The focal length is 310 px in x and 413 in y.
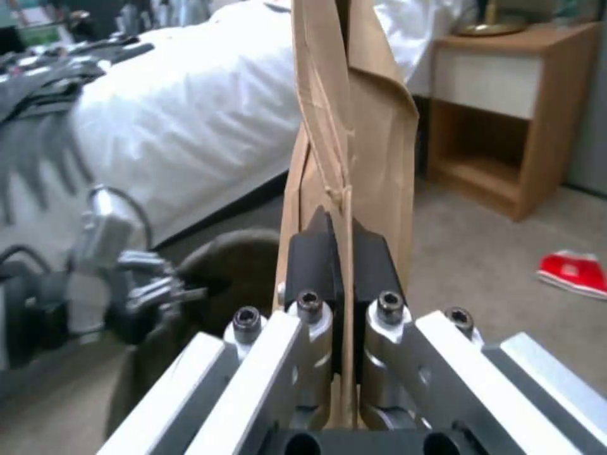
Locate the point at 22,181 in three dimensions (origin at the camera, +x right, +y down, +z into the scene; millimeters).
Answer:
(-540, -67, 589)

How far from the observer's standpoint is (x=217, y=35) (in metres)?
0.810

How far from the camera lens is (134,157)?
67.1 cm

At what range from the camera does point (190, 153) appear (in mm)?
729

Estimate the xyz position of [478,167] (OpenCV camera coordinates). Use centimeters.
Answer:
(69.3, -17.7, 122.0)

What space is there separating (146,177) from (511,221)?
3.675 feet

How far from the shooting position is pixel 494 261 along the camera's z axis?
0.927m

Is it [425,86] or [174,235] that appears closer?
[174,235]

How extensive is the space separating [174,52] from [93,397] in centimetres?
67.4

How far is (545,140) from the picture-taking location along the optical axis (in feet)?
3.182

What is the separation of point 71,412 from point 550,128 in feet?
4.866

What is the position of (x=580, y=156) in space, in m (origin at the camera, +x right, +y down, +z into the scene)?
(1.002, -0.192, 1.105)

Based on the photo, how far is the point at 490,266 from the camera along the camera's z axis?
91.6 cm

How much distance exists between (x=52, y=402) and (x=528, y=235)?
140.8 cm

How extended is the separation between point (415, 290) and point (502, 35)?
2.227 feet

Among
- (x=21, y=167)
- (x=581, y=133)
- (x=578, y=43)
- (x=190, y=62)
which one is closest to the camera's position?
(x=21, y=167)

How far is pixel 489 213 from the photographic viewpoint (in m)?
1.097

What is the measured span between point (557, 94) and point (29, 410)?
158.9 centimetres

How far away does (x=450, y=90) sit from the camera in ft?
3.519

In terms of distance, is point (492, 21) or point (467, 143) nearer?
point (492, 21)

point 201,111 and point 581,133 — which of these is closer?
point 201,111

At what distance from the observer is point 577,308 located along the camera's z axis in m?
0.763

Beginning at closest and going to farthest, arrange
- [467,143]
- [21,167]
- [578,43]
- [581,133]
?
[21,167]
[578,43]
[581,133]
[467,143]
